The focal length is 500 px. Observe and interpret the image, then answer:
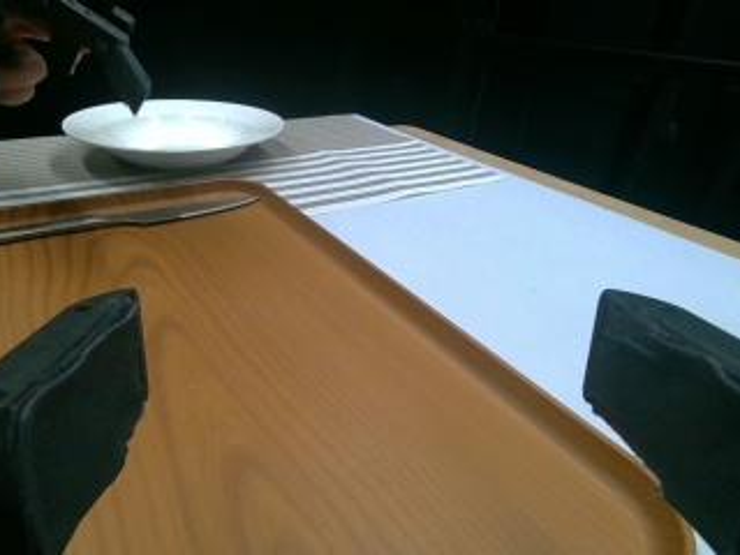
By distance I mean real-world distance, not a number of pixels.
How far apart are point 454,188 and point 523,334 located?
0.773ft

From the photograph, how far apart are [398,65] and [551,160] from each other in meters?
0.44

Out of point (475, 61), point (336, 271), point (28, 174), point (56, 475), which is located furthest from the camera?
point (475, 61)

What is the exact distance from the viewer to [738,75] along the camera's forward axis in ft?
3.25

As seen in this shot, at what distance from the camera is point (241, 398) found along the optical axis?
21.0cm

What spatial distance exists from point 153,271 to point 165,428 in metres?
0.13

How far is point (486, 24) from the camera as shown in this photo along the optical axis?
3.974 ft

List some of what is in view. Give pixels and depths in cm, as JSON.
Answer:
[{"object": "tray", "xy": [239, 348], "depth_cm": 24.0}, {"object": "knife", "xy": [77, 227], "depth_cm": 33.1}]

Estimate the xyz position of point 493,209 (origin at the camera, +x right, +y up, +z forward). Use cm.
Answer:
(10.7, 6.0, 45.1)

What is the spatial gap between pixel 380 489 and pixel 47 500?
137 millimetres

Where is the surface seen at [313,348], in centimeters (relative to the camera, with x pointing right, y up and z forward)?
(-2.8, -3.5, 24.7)

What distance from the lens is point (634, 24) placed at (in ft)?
3.50

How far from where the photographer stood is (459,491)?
185 mm

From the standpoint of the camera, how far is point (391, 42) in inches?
41.37

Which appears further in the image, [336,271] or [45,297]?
[336,271]

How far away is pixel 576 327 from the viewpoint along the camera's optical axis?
298mm

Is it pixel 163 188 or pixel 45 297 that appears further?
pixel 163 188

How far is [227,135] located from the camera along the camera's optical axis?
536mm
